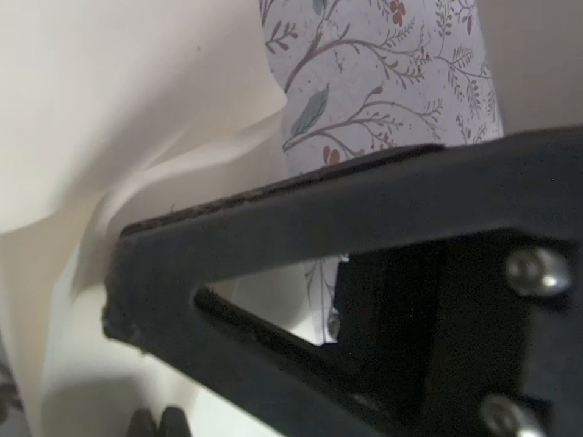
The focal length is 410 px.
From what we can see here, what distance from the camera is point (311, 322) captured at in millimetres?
154

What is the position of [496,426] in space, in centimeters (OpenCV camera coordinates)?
(2.8, 2.9, 7.5)

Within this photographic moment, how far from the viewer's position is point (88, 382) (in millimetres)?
81

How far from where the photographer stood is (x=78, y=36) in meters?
0.075

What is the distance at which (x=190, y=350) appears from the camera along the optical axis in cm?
6.8

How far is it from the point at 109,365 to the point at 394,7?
188mm

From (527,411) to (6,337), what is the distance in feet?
0.277

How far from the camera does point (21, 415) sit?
70mm

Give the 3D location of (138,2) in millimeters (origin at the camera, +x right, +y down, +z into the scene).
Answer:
(-35, -47, 87)

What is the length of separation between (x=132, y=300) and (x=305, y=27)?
113mm

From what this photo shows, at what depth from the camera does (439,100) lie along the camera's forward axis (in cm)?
25.3

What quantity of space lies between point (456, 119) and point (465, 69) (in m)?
0.032

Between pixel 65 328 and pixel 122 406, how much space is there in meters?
0.024

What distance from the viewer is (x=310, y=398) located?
0.228ft

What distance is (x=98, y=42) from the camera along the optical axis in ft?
0.259

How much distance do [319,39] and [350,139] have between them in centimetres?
3.9

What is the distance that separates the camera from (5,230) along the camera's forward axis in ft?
0.212

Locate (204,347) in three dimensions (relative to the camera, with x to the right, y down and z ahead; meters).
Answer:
(-0.015, 0.020, 0.068)
